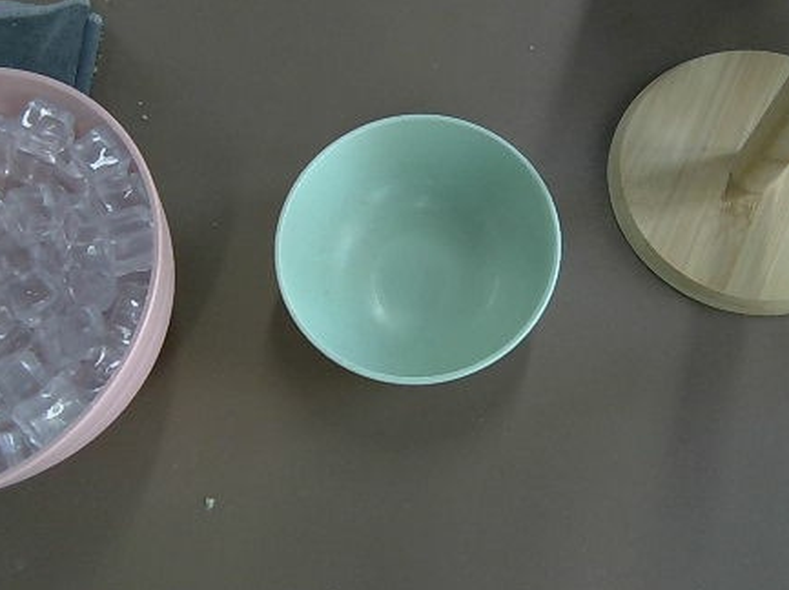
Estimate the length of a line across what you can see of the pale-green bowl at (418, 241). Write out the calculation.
True span ≈ 13.3 cm
Edge pixels: (276, 249), (560, 249)
Span in the image = 560 − 276 = 284 px
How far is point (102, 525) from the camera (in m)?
0.417
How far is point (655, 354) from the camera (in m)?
0.428
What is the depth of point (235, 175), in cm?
47.4
